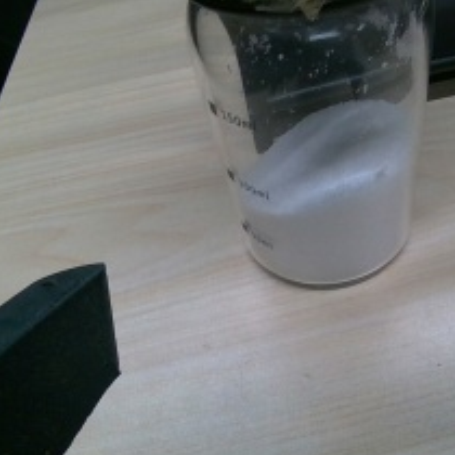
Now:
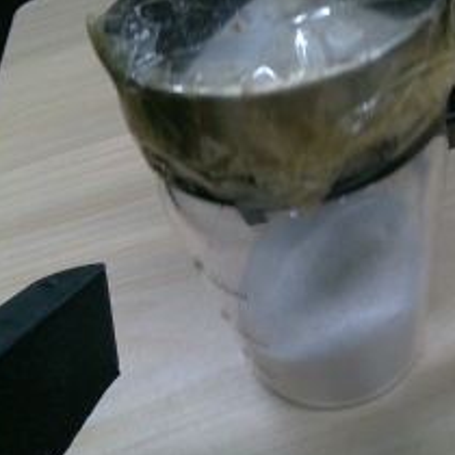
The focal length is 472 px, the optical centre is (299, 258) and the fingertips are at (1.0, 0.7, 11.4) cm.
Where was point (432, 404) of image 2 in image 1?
[412, 288]
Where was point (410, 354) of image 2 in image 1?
[395, 244]
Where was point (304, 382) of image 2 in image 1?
[297, 253]
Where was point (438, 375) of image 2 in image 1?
[419, 267]
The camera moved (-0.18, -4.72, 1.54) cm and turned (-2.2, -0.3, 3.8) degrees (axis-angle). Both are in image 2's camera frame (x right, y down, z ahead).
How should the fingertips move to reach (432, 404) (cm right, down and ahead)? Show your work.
Same point in image 1: (412, 288)
Lens distortion: small
Without the rotation = (412, 288) rotated by (2.2, 0.3, -3.8) degrees = (416, 262)
Parallax in y = 262 - 404 = -142 px
Pixels from centre = 262 - 258 = 4 px
Depth = (focal length * move down - pixels from centre * move ahead) / parallax = (472 * (-4.72) - 4 * 1.54) / (-142) = (-2227.84 - 6.16) / (-142) = -2234 / (-142) = 15.7 cm
Right of the camera = (x - centre x) * depth / focal length = (432 - 299) * 15.7 / 472 = 4.4 cm
Down from the camera = (y - centre y) * depth / focal length = (404 - 258) * 15.7 / 472 = 4.9 cm
Offset = (right, down, depth) - fingertips = (4.4, 4.9, 15.7) - (1.0, 0.7, 11.4) = (3.4, 4.2, 4.3) cm
Would the fingertips close on that exact spot? no
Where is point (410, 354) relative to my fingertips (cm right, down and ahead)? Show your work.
Same point in image 1: (395, 244)
Lens distortion: small
Without the rotation = (395, 244) rotated by (2.2, 0.3, -3.8) degrees = (396, 219)
Parallax in y = 219 - 354 = -135 px
Pixels from centre = 219 - 258 = -39 px
Depth = (focal length * move down - pixels from centre * move ahead) / parallax = (472 * (-4.72) - (-39) * 1.54) / (-135) = (-2227.84 - (-60.06)) / (-135) = -2167.78 / (-135) = 16.1 cm
Right of the camera = (x - centre x) * depth / focal length = (410 - 299) * 16.1 / 472 = 3.8 cm
Down from the camera = (y - centre y) * depth / focal length = (354 - 258) * 16.1 / 472 = 3.3 cm
Offset = (right, down, depth) - fingertips = (3.8, 3.3, 16.1) - (1.0, 0.7, 11.4) = (2.8, 2.6, 4.7) cm
Would the fingertips close on that exact spot? no
